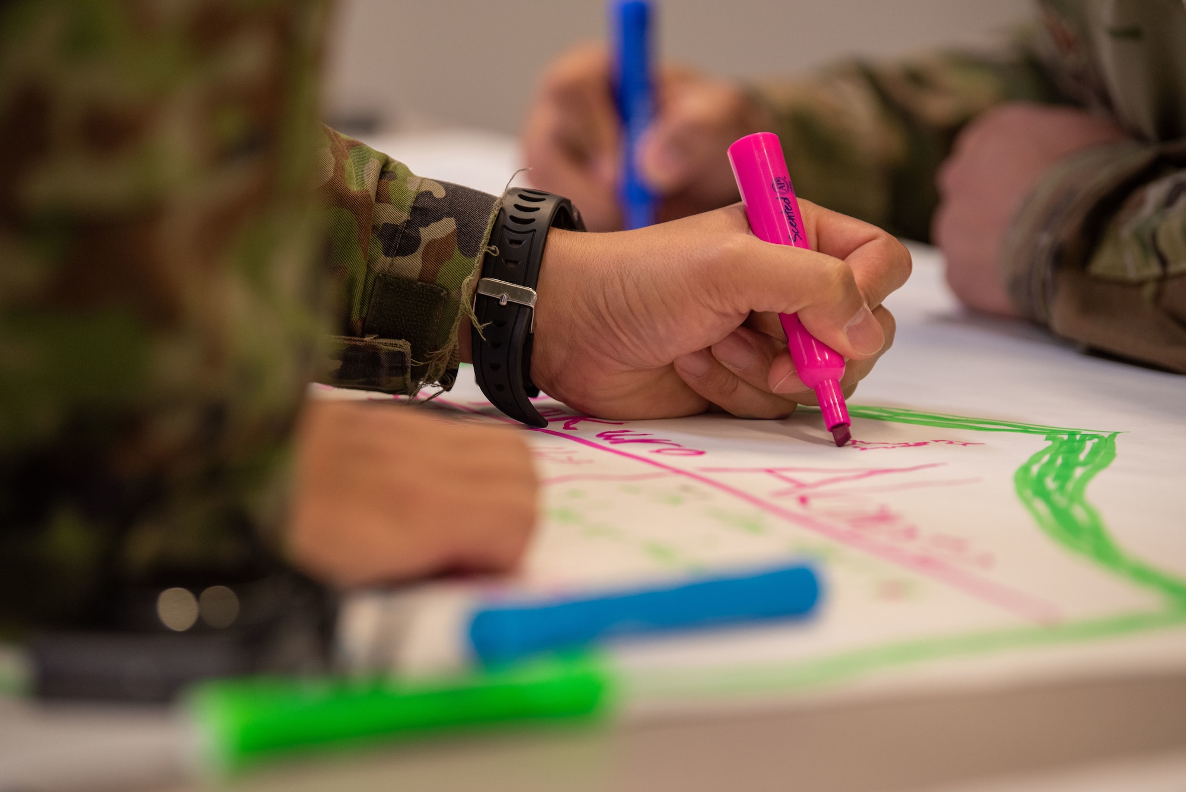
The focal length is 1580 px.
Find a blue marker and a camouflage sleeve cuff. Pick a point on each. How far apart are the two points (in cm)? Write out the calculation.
Blue marker: pixel (639, 612), depth ~ 42.0 cm
Camouflage sleeve cuff: pixel (397, 268), depth ~ 66.2 cm
Offset across the image ~ 14.6 cm
Depth offset = 66.2 - 42.0 = 24.2 cm
Straight-line distance = sqrt(offset across the image**2 + depth offset**2) = sqrt(14.6**2 + 24.2**2) = 28.3 cm
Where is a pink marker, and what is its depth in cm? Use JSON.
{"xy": [788, 229], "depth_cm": 64.6}
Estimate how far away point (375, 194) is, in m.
0.665
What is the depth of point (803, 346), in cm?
63.9
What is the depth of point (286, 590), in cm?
41.2
